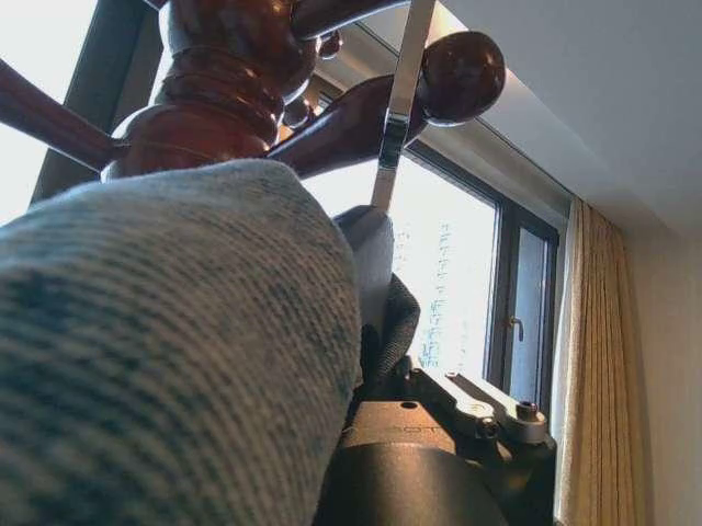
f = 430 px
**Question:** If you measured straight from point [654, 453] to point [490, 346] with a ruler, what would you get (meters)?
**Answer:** 1.08 metres

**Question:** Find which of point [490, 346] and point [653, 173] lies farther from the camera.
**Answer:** point [490, 346]

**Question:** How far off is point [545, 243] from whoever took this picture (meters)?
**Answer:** 2.77 metres

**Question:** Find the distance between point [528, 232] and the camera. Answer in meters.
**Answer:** 2.65 metres

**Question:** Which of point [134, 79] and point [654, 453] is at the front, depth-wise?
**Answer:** point [134, 79]

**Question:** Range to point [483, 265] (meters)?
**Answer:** 2.34 metres

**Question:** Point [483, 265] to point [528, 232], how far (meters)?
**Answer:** 0.53 metres

